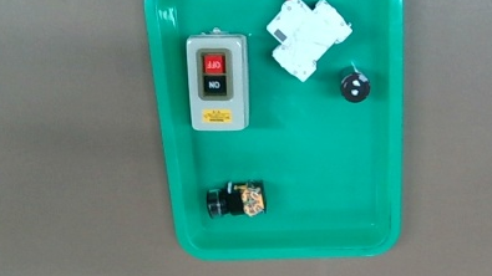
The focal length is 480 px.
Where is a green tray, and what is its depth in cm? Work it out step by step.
Location: (324, 153)
Endpoints: (158, 114), (401, 105)
Apparent size = sqrt((401 - 158)**2 + (114 - 105)**2) = 243 px
Physical size ~ 26.2 cm
Depth = focal length * physical size / apparent size = 480 * 26.2 / 243 = 51.8 cm
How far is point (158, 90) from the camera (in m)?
0.520
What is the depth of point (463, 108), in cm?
53.9
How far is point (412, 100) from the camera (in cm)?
53.9
